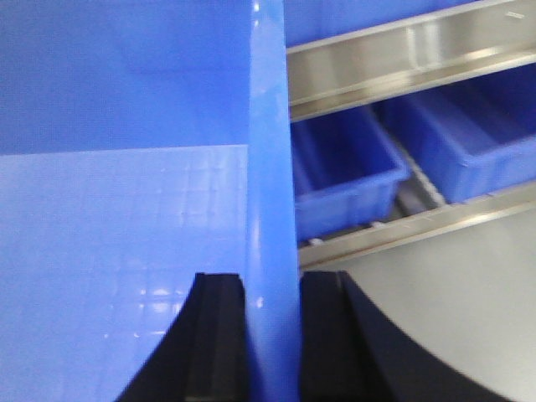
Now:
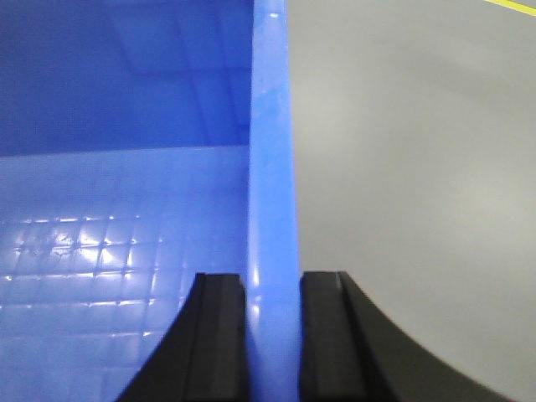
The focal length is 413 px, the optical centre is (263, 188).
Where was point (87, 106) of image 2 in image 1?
[81, 103]
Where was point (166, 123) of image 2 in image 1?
[161, 120]
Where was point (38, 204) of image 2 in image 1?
[32, 203]
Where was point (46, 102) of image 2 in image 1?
[39, 99]
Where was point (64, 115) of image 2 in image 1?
[58, 113]
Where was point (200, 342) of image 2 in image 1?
on the gripper
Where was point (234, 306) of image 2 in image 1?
on the gripper
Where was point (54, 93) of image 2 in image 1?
[47, 90]
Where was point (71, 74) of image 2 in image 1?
[64, 70]
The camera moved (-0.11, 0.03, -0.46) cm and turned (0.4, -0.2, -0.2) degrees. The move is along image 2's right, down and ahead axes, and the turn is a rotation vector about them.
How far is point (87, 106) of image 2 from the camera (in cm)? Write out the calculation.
Match in image 1: (81, 103)
Lens distortion: small
Without the rotation = (81, 103) rotated by (-0.4, 0.2, 0.2) degrees = (83, 105)
Disparity in x = 83 - 87 = -4 px, too small to triangulate
Estimated depth ≈ 30.7 cm
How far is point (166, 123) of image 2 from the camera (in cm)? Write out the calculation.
Match in image 1: (161, 120)
Lens distortion: small
Without the rotation = (161, 120) rotated by (-0.4, 0.2, 0.2) degrees = (163, 123)
Disparity in x = 163 - 166 = -3 px, too small to triangulate
Estimated depth ≈ 30.9 cm
